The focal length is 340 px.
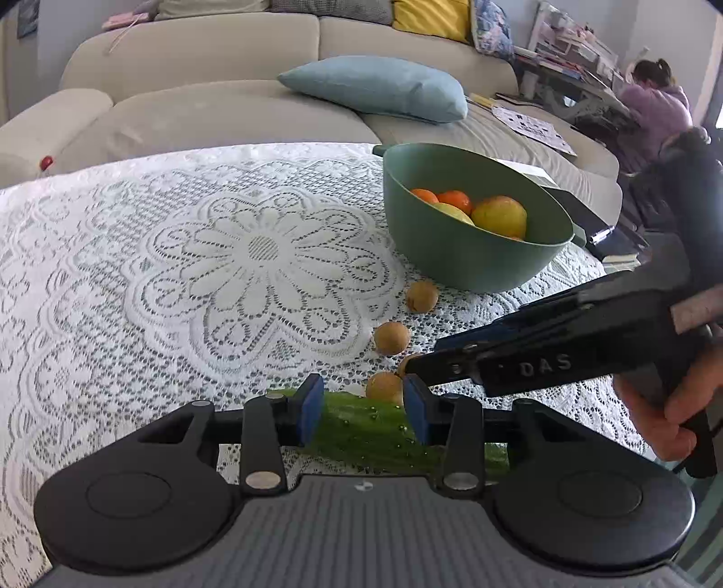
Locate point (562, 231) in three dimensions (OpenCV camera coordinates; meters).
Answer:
(0.195, -0.069, 0.285)

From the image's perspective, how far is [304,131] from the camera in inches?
21.95

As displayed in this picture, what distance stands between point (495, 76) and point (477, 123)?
0.74 metres

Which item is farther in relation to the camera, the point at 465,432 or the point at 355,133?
the point at 355,133

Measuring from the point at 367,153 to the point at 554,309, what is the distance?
1.390 feet

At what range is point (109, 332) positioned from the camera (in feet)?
0.66

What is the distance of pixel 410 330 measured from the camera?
257mm

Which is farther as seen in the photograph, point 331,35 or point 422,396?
point 331,35

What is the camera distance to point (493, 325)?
0.20 m

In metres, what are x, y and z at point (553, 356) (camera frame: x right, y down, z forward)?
(0.069, 0.020, 0.108)

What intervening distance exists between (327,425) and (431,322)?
0.14m

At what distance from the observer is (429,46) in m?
1.06

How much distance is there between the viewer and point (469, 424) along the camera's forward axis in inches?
3.45

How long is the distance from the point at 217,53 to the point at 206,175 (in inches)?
34.04

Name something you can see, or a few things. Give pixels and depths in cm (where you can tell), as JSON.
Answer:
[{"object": "blue cushion", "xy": [375, 88], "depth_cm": 65.2}, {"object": "lace tablecloth", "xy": [135, 280]}, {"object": "desk", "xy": [574, 84], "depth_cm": 101.8}, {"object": "green bowl", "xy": [470, 258], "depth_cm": 24.7}, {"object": "green cucumber", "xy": [366, 429], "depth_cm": 16.2}]

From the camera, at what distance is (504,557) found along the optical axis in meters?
0.04

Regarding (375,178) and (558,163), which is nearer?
(375,178)

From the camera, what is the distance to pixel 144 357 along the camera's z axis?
19.6 cm
